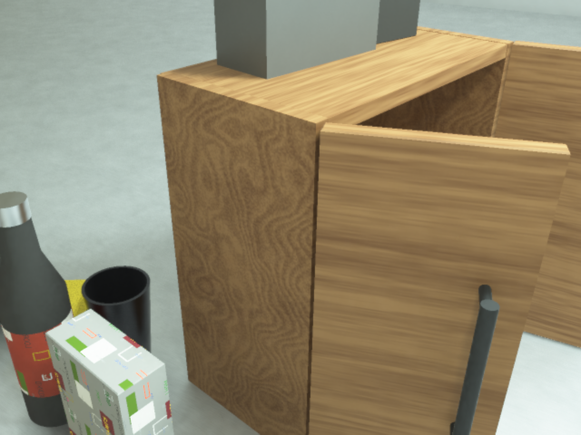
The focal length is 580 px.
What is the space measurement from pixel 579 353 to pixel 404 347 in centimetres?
34.2

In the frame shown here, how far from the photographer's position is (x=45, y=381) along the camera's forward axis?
1.729ft

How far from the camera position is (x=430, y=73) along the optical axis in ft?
1.51

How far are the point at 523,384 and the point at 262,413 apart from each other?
279mm

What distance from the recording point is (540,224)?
0.35 meters

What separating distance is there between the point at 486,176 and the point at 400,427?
0.22m

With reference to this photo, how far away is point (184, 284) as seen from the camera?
0.54m

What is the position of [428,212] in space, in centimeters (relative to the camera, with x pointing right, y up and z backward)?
(8.5, 0.3, -36.2)

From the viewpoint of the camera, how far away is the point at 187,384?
1.987ft

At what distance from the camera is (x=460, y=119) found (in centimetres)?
60.9

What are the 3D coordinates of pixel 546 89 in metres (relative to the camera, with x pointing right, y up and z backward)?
(0.242, 0.121, -0.557)

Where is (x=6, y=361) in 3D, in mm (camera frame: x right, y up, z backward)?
(-310, -157, -632)

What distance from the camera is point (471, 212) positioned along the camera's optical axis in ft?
1.17

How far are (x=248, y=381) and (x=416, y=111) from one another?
0.34m

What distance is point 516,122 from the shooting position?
582 millimetres

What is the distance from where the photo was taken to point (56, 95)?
1.44 meters

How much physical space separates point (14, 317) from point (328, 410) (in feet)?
0.90
